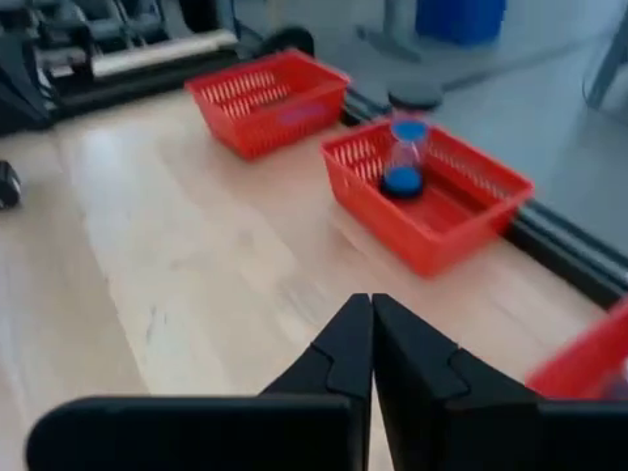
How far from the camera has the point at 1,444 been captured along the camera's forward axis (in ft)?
0.820

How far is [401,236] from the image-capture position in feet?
1.053

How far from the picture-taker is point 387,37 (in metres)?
3.000

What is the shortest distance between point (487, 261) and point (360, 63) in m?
2.621

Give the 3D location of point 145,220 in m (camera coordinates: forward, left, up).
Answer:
(0.391, 0.153, 0.014)

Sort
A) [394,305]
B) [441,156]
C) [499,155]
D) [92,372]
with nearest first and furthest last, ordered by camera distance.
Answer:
1. [394,305]
2. [92,372]
3. [441,156]
4. [499,155]

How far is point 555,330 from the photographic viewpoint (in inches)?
11.39

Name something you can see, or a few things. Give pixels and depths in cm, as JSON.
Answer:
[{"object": "blue-capped hourglass", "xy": [404, 156], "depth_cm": 38.1}]

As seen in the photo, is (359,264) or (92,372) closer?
(92,372)

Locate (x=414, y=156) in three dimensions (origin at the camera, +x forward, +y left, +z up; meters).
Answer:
(0.377, -0.090, 0.071)

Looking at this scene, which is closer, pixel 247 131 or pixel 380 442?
pixel 380 442

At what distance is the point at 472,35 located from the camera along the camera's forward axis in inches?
111.37

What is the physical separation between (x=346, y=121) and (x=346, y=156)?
0.127 m

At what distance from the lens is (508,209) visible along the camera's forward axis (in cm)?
31.4

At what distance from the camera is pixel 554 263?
1.070ft

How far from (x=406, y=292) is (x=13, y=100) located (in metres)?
0.305

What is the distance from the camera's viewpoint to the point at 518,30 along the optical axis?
3.067m

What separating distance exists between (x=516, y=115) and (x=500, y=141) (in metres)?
0.293
